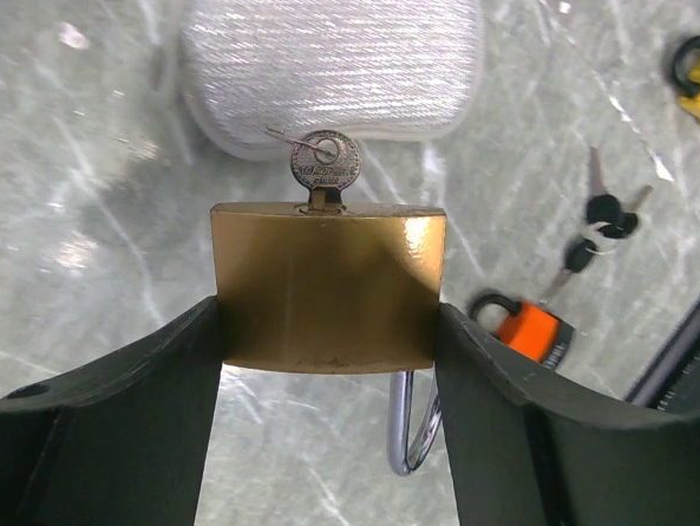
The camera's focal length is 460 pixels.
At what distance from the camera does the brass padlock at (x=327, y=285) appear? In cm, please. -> about 13.2 centimetres
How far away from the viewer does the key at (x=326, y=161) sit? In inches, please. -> about 5.1 inches
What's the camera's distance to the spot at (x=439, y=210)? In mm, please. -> about 137 millimetres
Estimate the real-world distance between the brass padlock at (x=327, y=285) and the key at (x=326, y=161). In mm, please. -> about 35 millimetres
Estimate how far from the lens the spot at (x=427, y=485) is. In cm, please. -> about 32.4 centimetres
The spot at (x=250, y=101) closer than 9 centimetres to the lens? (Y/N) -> N
